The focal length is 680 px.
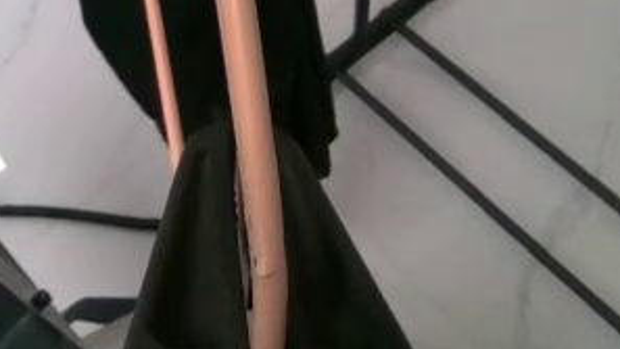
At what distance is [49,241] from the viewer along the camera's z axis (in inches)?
44.21

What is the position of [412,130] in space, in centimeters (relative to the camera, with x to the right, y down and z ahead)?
(16.6, -7.5, 120.2)

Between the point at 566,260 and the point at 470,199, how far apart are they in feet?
0.532

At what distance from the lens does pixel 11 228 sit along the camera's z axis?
3.709ft

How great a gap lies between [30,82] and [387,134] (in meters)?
0.676

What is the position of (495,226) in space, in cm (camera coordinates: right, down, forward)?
(28.3, 8.2, 113.7)

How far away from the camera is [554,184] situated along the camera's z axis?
1.157m

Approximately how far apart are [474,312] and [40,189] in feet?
2.462

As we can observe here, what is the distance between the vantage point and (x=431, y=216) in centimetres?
114.6

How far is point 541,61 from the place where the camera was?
1.245m

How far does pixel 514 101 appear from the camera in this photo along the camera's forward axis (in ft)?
4.001

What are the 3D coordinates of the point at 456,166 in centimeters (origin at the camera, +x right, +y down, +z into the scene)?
(23.2, -1.4, 117.7)

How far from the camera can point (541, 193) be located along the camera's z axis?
45.43 inches

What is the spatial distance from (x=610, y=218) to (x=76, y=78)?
93.7 cm

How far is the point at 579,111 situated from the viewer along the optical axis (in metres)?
1.207

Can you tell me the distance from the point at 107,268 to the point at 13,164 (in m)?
0.279

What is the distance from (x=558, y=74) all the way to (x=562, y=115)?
0.078 metres

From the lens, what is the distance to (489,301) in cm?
109.3
